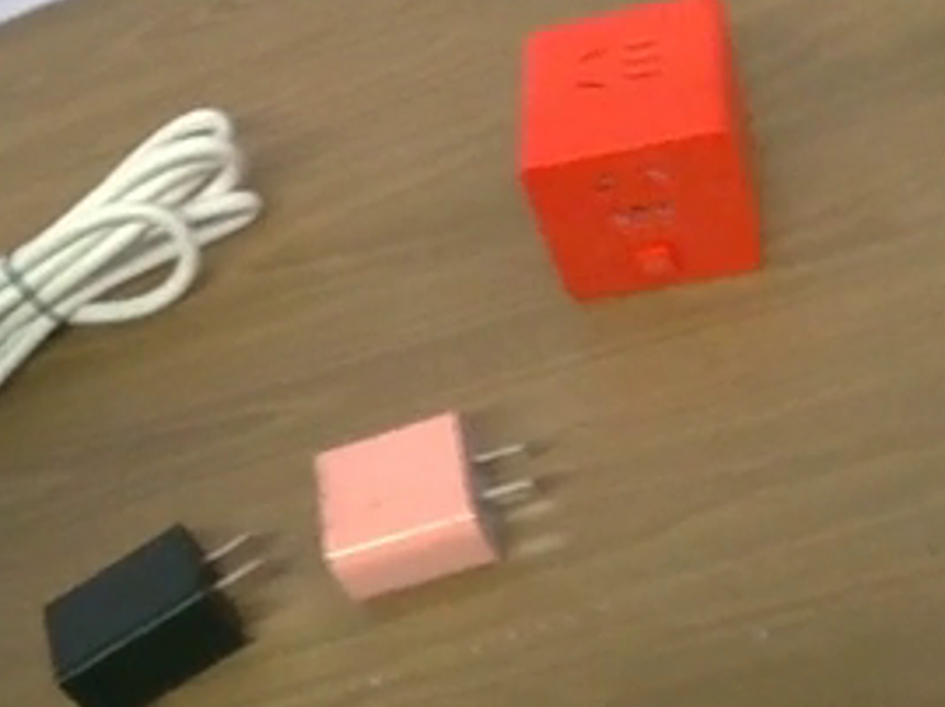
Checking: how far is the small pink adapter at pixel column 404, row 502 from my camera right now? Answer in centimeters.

I'd estimate 36.7cm.

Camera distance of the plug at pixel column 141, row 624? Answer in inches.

Maybe 14.6in.

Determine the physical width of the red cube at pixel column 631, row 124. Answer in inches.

2.4in

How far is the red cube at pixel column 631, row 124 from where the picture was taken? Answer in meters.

It's roughly 0.371m from the lens.

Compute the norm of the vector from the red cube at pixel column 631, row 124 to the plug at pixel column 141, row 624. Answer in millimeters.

About 190mm, straight-line.

